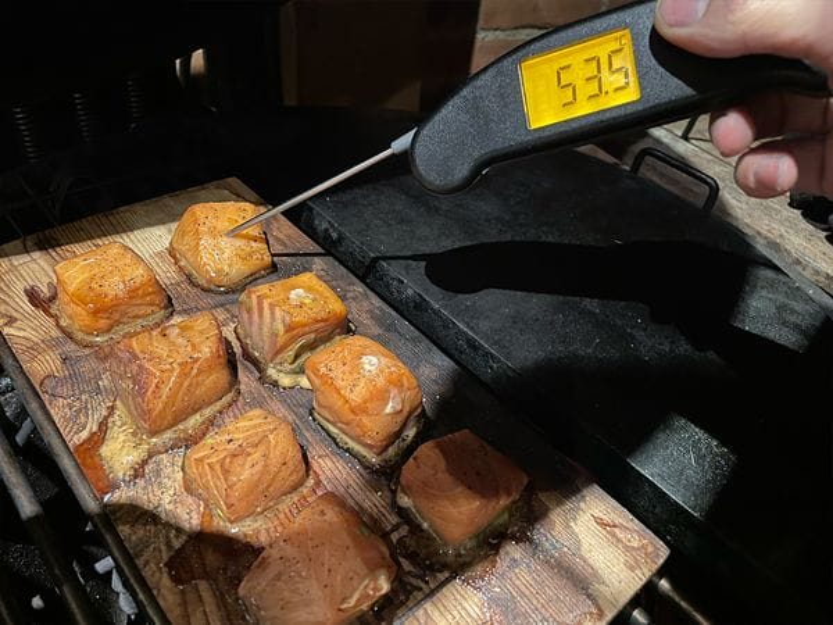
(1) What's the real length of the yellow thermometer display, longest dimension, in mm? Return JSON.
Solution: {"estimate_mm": 36}
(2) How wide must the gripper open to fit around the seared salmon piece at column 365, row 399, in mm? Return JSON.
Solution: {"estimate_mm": 42}
